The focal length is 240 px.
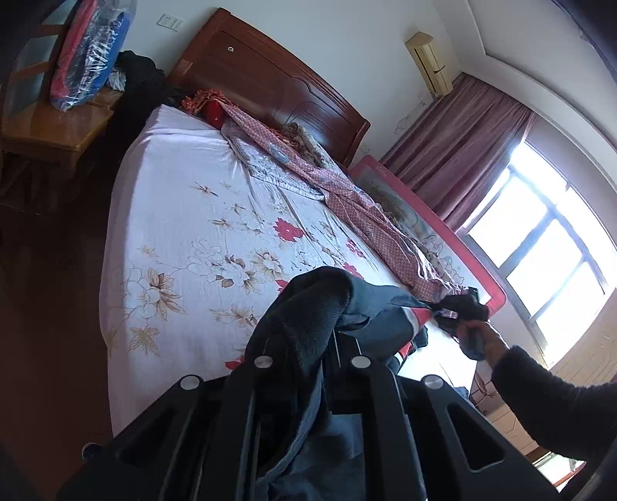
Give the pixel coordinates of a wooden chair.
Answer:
[54,127]

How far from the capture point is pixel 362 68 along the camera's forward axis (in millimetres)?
1553

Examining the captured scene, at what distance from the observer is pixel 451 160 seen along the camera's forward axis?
2.060m

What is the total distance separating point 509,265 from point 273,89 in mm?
2620

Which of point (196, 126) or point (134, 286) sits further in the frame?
point (196, 126)

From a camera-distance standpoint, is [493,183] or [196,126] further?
[493,183]

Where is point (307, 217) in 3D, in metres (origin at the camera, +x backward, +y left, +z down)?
(-0.846, -0.002, -0.151)

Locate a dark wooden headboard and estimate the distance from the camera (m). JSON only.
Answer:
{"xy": [266, 77], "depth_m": 1.303}

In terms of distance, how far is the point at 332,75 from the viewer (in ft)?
5.026

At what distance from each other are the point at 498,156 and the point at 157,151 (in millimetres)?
2737

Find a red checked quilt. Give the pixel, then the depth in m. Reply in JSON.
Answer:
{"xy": [347, 200], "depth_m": 1.188}

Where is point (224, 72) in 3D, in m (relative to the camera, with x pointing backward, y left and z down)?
(-1.127, 0.547, -1.232)

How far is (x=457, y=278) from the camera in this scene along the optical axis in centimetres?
147.3

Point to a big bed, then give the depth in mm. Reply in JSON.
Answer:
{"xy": [185, 216], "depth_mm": 391}

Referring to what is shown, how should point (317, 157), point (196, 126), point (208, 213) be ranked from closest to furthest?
point (208, 213) → point (196, 126) → point (317, 157)

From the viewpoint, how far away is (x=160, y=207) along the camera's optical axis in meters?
0.358

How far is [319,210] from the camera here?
3.286ft

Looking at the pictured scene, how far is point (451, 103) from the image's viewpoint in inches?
78.83

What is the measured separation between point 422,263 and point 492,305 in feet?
2.727

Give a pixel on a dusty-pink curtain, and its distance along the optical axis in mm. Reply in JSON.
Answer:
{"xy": [459, 150], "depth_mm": 1986}

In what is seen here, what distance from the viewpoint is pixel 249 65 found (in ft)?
3.872

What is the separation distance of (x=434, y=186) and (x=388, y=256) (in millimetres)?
1698
